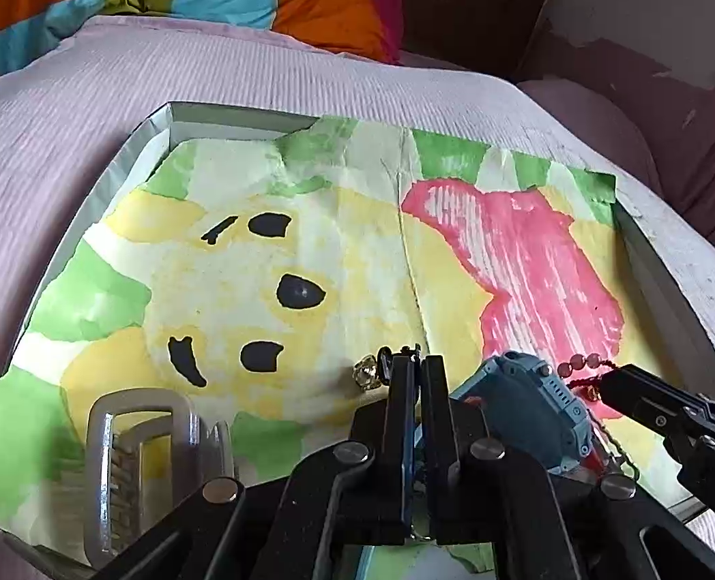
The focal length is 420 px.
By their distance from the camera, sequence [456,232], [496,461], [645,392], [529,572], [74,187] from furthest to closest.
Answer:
1. [456,232]
2. [74,187]
3. [645,392]
4. [496,461]
5. [529,572]

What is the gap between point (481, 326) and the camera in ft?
0.693

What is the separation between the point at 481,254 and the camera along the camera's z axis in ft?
0.806

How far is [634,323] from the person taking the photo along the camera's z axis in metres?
0.240

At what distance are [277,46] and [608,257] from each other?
355mm

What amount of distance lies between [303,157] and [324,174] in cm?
1.7

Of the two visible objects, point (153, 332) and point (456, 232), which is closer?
point (153, 332)

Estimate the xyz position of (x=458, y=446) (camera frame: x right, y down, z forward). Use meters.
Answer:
(0.020, 0.032, 0.079)

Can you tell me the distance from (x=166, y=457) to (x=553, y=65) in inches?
65.46

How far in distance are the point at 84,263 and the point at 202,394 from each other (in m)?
0.076

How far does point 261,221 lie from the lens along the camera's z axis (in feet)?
0.718

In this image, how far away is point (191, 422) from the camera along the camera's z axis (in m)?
0.114

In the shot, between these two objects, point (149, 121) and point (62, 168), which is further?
point (149, 121)

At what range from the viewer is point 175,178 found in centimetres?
21.8

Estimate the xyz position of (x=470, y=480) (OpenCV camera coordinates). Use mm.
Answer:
(20, 36, 71)

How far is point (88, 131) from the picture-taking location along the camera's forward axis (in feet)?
0.672

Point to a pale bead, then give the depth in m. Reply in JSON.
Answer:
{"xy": [368, 373], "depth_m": 0.168}

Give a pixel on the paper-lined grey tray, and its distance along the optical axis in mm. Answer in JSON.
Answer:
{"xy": [149, 143], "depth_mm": 207}

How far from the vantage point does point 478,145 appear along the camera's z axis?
266 millimetres
